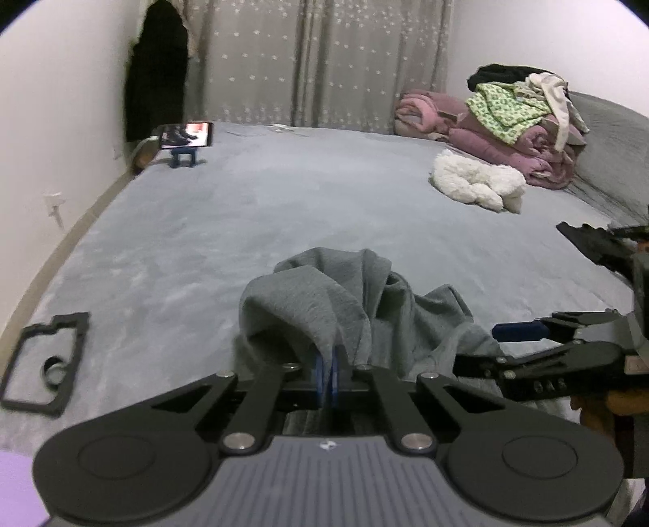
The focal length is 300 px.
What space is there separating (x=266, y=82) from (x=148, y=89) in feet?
3.002

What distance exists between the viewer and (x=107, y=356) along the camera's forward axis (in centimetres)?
21.0

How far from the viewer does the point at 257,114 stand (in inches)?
81.96

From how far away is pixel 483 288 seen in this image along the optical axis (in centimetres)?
37.3

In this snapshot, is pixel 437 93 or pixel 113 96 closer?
pixel 113 96

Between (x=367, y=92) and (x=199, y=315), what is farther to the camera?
(x=367, y=92)

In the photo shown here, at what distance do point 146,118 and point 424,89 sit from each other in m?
2.350

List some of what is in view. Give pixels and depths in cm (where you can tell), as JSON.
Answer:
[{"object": "grey bed", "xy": [283, 194], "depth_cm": 56.9}, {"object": "pink quilt", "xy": [479, 137], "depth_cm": 134.8}, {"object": "stand", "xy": [184, 151], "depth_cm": 71.3}, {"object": "crumpled grey garment", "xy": [324, 300]}]

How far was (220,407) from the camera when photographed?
0.251 feet

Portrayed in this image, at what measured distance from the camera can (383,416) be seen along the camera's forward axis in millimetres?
72

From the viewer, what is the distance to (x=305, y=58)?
187.3 cm

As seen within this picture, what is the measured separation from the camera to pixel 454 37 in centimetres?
193.7

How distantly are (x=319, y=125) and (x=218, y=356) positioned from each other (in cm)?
242.3

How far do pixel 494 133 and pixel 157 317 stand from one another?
1597mm

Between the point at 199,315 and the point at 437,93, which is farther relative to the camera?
the point at 437,93

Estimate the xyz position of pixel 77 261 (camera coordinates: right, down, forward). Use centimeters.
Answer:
(-33.1, -2.7, 29.9)

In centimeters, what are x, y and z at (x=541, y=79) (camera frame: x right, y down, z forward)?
(113.8, -106.8, 100.9)

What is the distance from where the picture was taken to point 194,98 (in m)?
1.862
